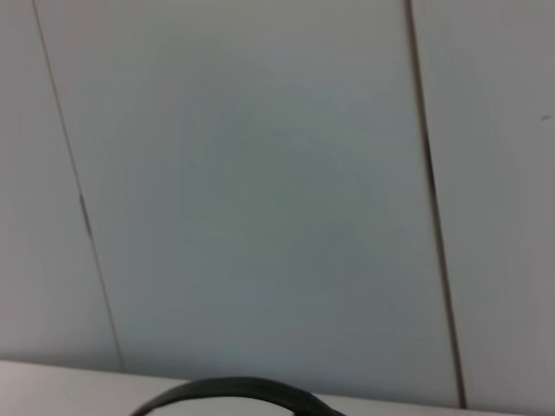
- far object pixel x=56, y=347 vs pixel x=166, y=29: pixel x=56, y=347
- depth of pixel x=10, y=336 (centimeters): 69.7
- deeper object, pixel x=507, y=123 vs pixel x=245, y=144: pixel x=245, y=144
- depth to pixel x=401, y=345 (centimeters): 46.8
